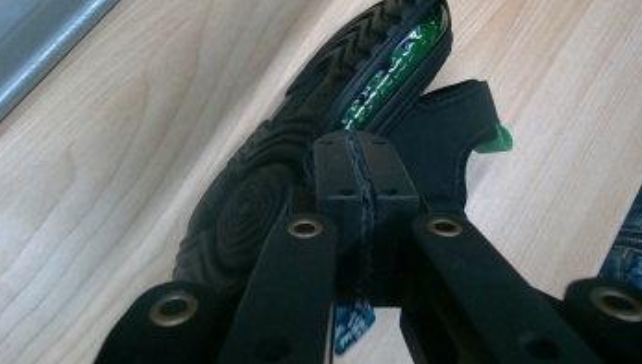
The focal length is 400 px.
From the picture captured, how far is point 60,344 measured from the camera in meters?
0.17

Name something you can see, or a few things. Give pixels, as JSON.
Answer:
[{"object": "side-lying sandal", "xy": [319, 141]}]

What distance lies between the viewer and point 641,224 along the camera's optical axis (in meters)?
0.26

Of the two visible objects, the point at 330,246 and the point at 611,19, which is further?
the point at 611,19

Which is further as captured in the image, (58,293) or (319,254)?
(58,293)

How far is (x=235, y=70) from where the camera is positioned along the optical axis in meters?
0.21

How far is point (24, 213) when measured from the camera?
0.18 m

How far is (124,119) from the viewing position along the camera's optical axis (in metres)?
0.20

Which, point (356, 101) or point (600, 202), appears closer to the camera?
point (356, 101)

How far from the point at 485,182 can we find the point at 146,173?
0.576ft

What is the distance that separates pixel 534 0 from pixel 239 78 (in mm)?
187

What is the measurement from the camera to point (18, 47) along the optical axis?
19.4cm

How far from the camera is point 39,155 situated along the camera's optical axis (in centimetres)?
18.7

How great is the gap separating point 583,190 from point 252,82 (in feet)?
0.64

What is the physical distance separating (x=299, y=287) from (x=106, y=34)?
19.7cm

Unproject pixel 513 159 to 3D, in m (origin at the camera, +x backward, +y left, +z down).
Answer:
(-0.223, -0.108, -0.012)

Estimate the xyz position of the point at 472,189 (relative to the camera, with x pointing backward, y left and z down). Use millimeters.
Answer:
(-216, -82, 4)

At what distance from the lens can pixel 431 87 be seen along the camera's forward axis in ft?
0.73
